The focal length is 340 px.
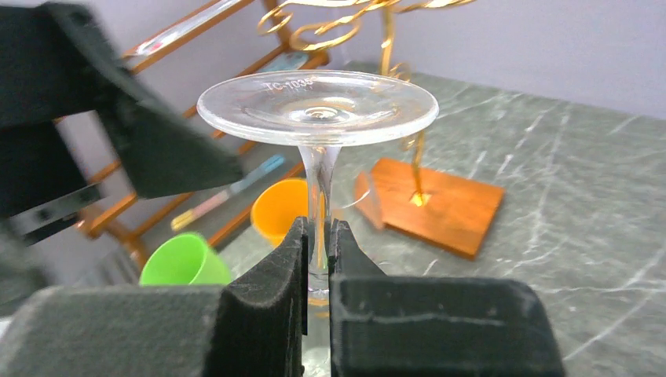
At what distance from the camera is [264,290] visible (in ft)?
0.24

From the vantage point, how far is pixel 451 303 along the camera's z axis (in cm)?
3.2

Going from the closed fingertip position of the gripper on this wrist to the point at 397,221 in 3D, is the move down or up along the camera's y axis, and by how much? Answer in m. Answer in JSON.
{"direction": "down", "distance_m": 0.032}

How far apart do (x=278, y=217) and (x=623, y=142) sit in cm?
52.0

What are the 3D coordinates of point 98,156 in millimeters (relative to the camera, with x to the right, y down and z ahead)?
(-415, -52, 583)

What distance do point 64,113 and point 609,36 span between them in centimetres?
65.2

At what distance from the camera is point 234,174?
15.9 centimetres

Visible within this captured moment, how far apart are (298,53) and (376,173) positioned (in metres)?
0.29

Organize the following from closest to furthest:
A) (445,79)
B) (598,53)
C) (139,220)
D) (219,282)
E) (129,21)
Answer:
(219,282) < (598,53) < (129,21) < (139,220) < (445,79)

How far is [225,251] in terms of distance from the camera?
1.952 ft

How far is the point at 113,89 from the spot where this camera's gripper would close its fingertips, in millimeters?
123

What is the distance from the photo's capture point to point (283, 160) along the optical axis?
675 mm

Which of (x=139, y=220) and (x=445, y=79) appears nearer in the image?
(x=139, y=220)

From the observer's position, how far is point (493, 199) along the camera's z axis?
484 mm

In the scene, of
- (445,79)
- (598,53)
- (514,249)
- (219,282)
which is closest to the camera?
(219,282)

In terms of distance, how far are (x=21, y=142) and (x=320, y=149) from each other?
15.5 centimetres

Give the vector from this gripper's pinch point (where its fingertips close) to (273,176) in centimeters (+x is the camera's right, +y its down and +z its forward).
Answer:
(-12.1, -3.9, 51.3)

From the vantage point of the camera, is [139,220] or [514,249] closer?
[514,249]

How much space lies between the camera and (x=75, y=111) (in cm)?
16.8

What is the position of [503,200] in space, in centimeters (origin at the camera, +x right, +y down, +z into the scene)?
(24.2, 2.0, 50.2)

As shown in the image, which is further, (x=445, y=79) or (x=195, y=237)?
(x=445, y=79)

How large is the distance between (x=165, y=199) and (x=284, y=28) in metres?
0.42

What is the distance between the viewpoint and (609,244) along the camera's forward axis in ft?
1.37

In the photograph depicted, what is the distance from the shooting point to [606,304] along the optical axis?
0.38 meters

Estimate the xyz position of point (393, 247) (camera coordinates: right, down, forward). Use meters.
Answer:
(0.081, 0.089, 0.504)

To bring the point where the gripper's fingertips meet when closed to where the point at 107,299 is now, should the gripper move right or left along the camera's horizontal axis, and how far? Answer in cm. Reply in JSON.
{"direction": "left", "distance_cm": 1.7}

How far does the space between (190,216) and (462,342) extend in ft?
2.22
